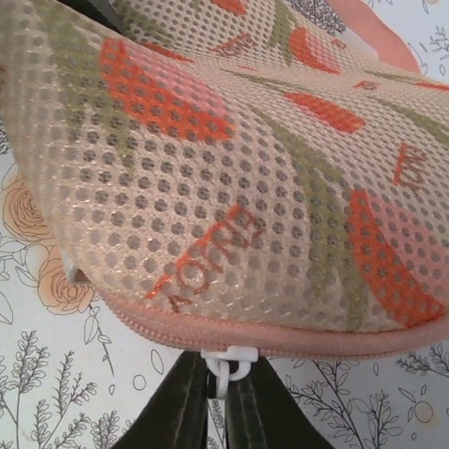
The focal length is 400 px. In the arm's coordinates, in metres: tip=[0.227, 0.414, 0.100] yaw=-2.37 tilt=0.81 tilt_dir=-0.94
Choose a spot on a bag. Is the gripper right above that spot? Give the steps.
Bag: pixel (298, 200)
Going straight down, the gripper lands at: (225, 370)
Error right in the picture ≈ 0.010 m
Error up in the picture ≈ 0.031 m
Picture right, in the arm's axes = (cos(yaw), sin(yaw)) = (cos(-2.37), sin(-2.37)) = (-0.717, -0.697)
Picture up, in the arm's axes = (-sin(yaw), cos(yaw)) = (0.697, -0.717)
Move = error right × picture right + error up × picture up = 0.010 × (-0.717, -0.697) + 0.031 × (0.697, -0.717) = (0.014, -0.029) m
New position = tip + move = (0.227, 0.414) + (0.014, -0.029) = (0.241, 0.385) m
Distance to move = √(0.014² + (-0.029)²) = 0.032 m
Lined up (within 0.02 m)? 0.032 ≥ 0.02, so no
